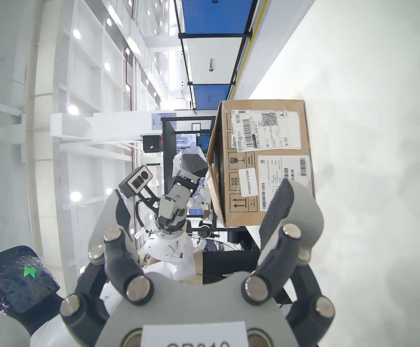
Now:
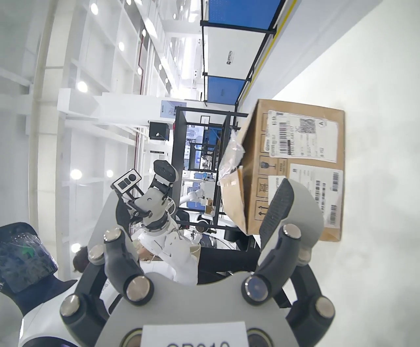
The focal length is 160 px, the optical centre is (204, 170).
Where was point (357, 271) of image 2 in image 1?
[333, 249]
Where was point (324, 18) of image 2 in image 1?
[294, 15]
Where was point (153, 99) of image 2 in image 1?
[143, 113]
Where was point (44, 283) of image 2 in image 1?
[48, 302]
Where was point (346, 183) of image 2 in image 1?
[313, 167]
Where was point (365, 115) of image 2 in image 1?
[318, 101]
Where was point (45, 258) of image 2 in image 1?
[46, 278]
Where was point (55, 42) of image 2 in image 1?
[41, 70]
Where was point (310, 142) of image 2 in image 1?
[273, 133]
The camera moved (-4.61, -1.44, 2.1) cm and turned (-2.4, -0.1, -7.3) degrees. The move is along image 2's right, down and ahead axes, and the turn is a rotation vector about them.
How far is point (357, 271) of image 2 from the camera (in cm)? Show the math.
Same point in image 1: (333, 249)
Lens distortion: too large to triangulate
Depth by eye ≈ 21.4 cm
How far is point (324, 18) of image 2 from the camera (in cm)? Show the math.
Same point in image 1: (294, 15)
Lens distortion: too large to triangulate
Depth by eye ≈ 116.8 cm
